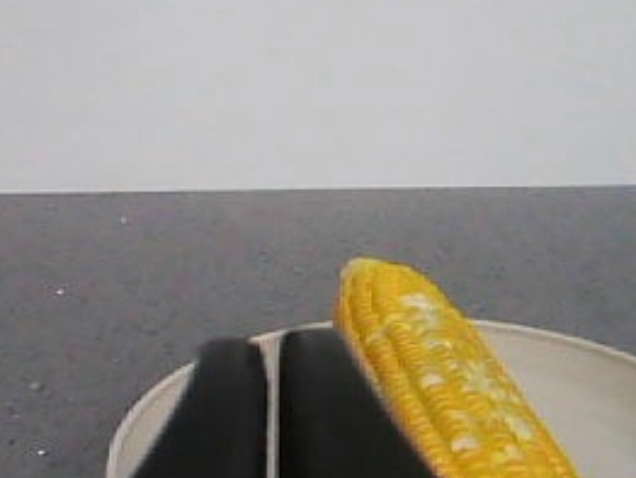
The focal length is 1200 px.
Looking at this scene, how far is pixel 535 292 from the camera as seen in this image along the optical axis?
0.558 m

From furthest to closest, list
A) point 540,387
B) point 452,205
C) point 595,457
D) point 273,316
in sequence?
point 452,205, point 273,316, point 540,387, point 595,457

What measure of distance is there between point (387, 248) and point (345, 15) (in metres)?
0.156

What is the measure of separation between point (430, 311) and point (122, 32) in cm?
36.0

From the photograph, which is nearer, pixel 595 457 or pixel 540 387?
pixel 595 457

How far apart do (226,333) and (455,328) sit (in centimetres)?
15.4

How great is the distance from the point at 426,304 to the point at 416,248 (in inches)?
8.20

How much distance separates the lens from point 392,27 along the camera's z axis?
69.2cm

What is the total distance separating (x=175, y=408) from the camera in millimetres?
98

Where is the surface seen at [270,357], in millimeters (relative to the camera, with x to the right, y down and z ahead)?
(-19, 45, 462)

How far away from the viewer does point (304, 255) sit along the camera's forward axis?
0.607m

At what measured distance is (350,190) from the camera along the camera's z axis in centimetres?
71.4

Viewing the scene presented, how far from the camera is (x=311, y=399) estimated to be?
0.324 ft

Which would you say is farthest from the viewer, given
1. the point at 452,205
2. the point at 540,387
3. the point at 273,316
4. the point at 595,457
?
the point at 452,205

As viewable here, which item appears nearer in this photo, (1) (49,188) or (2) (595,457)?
(2) (595,457)

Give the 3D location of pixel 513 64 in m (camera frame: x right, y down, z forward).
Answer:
(0.114, -0.102, 0.700)

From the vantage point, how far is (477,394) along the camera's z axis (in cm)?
35.1

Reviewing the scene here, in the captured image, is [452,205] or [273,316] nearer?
[273,316]

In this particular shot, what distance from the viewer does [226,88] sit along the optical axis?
0.703 metres

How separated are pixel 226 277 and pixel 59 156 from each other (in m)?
0.189

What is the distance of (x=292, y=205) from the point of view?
27.00 inches

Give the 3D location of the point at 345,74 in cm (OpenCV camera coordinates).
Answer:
(1.6, -9.7, 70.1)

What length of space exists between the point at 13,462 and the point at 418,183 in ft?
1.184
